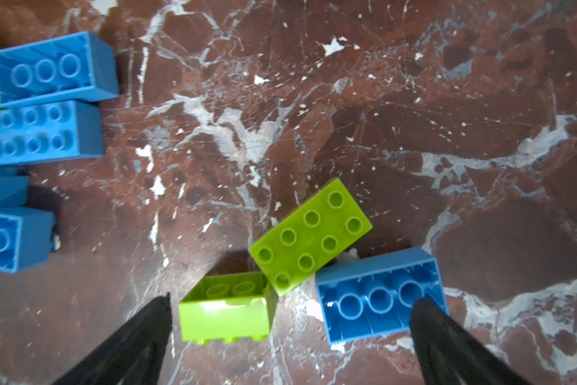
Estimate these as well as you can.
the lime green lego @ 329,223 width, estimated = 3 centimeters.
the lime green lego @ 329,223 length estimate = 6 centimeters.
the blue studded plastic brick @ 370,290 measured length = 6 centimeters.
d(the lime green lego @ 329,223, the blue studded plastic brick @ 370,290) = 4 centimeters.
